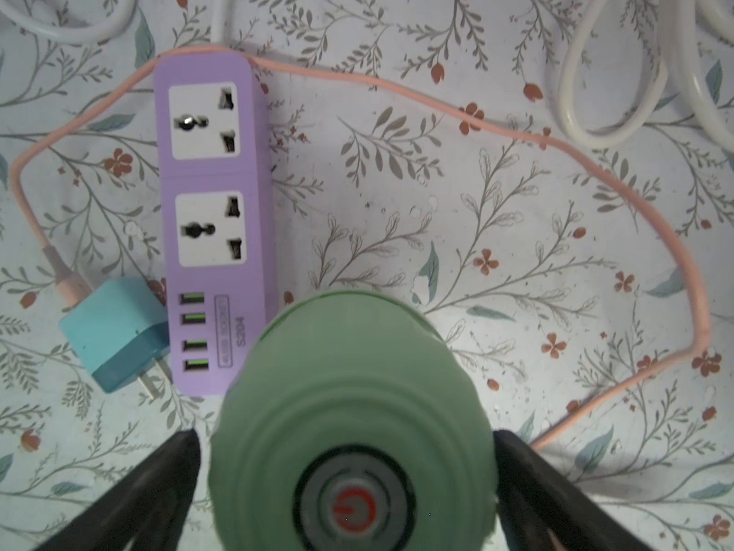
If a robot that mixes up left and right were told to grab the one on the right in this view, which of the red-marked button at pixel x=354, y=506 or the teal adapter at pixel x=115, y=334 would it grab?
The teal adapter.
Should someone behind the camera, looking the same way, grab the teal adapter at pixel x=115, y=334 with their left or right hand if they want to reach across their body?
Right.
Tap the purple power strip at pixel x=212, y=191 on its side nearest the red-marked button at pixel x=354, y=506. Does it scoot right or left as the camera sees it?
Left.
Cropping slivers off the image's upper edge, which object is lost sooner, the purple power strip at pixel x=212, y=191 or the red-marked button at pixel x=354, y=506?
The purple power strip.
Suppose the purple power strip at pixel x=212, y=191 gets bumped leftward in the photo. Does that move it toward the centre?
No.
